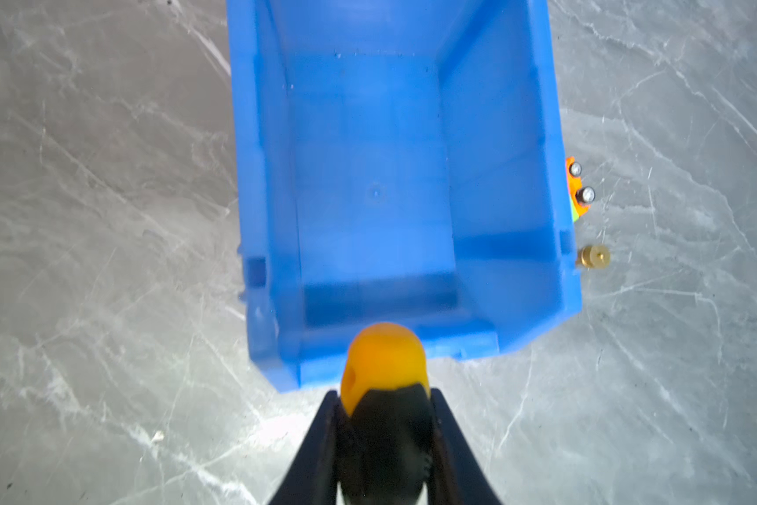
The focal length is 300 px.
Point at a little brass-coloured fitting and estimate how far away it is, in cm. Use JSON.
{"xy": [594, 255], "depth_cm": 22.7}
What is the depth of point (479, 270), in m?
0.214
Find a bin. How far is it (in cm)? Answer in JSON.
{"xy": [404, 203], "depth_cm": 24.3}
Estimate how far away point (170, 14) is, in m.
0.220
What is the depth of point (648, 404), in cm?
28.4
